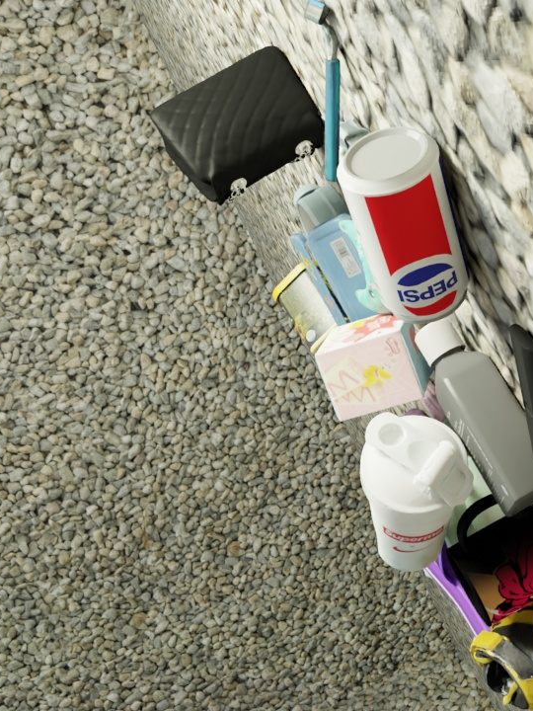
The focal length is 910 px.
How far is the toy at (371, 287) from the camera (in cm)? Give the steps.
Edge pixels: (339, 221), (377, 313)
True size: about 10.1 cm
Size in pixels = sqrt((377 - 339)^2 + (313 - 221)^2) = 100 px
Distance = focal length * true size / size in pixels = 910 * 10.1 / 100 = 91.9 cm
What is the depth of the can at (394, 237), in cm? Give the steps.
Edge pixels: (381, 131), (425, 323)
True size: about 14.0 cm
Size in pixels = sqrt((425 - 381)^2 + (323 - 131)^2) = 197 px
Distance = focal length * true size / size in pixels = 910 * 14.0 / 197 = 64.7 cm
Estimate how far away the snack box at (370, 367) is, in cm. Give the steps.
Edge pixels: (327, 391), (423, 358)
True size: about 10.6 cm
Size in pixels = sqrt((423 - 327)^2 + (391 - 358)^2) = 102 px
Distance = focal length * true size / size in pixels = 910 * 10.6 / 102 = 94.6 cm
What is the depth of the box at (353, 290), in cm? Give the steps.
Edge pixels: (327, 221), (423, 388)
True size: about 21.5 cm
Size in pixels = sqrt((423 - 327)^2 + (388 - 221)^2) = 193 px
Distance = focal length * true size / size in pixels = 910 * 21.5 / 193 = 101.4 cm
